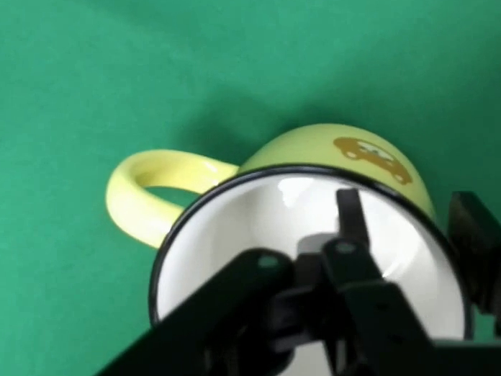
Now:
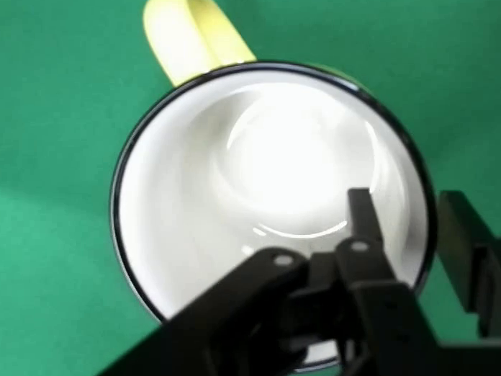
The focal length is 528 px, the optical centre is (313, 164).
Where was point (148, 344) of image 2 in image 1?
on the gripper
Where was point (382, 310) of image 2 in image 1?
on the gripper
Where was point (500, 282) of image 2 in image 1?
on the gripper
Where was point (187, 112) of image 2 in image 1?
moved
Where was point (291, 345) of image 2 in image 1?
on the gripper
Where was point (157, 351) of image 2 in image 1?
on the gripper
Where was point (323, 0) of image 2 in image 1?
out of view
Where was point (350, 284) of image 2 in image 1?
on the gripper
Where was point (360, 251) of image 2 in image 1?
on the gripper
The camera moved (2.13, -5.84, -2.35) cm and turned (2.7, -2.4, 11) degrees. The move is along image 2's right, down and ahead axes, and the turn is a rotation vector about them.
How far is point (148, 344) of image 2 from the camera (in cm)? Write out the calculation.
In image 1: it moves with the camera, so can't triangulate
Estimated depth ~ 9.3 cm
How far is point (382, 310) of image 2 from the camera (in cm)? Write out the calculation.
In image 1: it moves with the camera, so can't triangulate
Estimated depth ~ 9.5 cm
